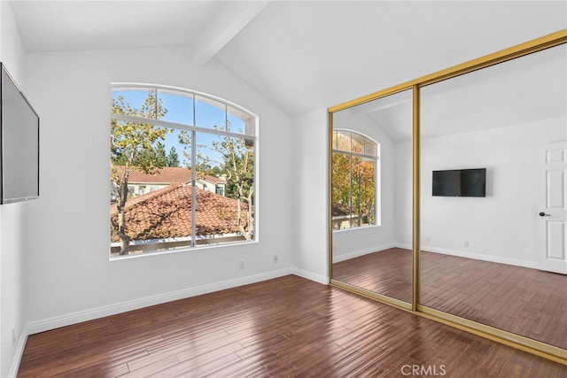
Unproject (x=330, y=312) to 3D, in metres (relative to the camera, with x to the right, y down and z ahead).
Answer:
(0.54, 1.41, 3.20)

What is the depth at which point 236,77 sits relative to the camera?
13.7ft

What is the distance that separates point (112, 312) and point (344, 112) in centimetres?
385

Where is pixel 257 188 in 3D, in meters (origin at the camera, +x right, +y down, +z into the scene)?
(-0.40, -0.01, 4.36)

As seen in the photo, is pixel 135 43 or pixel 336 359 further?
pixel 135 43

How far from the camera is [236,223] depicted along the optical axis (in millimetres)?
4258

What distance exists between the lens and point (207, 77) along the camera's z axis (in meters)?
3.90

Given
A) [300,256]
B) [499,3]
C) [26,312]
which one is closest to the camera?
[499,3]

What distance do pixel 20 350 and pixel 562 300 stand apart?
4.67m

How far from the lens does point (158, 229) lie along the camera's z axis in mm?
3586

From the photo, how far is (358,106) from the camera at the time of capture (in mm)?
3961

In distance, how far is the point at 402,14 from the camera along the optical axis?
2.57m

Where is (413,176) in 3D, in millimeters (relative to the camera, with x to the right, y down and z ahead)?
(1515, -145, 3293)

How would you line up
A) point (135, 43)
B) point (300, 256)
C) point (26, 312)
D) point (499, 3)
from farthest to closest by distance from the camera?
1. point (300, 256)
2. point (135, 43)
3. point (26, 312)
4. point (499, 3)

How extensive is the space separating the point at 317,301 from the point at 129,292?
7.30 ft

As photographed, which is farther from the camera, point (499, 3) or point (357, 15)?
point (357, 15)

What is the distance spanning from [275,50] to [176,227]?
102 inches

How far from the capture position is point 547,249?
8.34 ft

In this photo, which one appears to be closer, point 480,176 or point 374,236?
point 480,176

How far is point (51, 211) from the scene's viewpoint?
2844 millimetres

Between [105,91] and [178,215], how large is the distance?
5.47ft

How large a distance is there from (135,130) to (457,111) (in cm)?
373

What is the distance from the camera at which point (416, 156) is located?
3.26 m
